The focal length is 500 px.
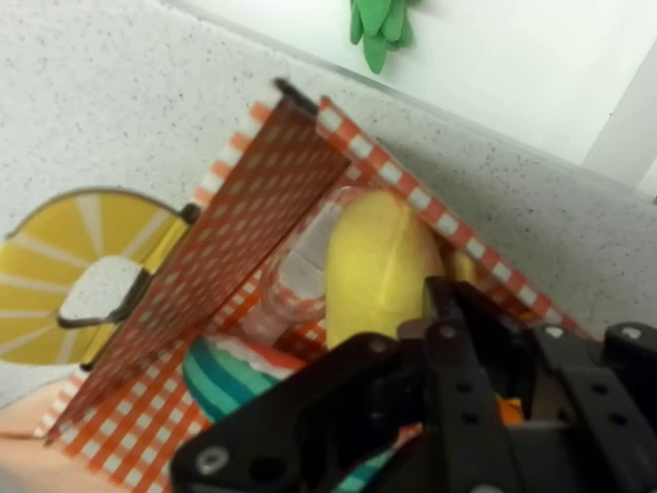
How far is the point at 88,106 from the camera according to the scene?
0.824ft

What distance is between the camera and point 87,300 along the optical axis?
30.2 cm

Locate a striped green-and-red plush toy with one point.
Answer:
(226, 379)

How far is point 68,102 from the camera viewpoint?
252mm

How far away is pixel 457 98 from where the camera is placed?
1.180 feet

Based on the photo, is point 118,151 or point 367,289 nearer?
point 367,289

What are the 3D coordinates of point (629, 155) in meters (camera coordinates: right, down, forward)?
(0.185, -0.056, 0.298)

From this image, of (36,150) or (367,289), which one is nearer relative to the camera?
(367,289)

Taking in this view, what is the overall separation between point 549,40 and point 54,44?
0.296m

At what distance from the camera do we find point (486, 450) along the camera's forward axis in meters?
0.078

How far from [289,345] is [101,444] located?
0.101 meters

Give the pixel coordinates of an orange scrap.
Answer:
(510,410)

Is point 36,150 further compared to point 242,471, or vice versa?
point 36,150

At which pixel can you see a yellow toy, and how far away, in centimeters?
(374,266), 16.6 centimeters

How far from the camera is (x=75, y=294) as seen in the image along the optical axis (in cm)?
30.1

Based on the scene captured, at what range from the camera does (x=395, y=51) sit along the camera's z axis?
355 mm

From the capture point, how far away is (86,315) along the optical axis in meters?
0.306

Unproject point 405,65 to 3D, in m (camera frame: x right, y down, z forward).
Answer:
(0.055, -0.130, 0.358)

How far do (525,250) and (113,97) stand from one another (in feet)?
0.692

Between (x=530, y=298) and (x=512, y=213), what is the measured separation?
0.093m
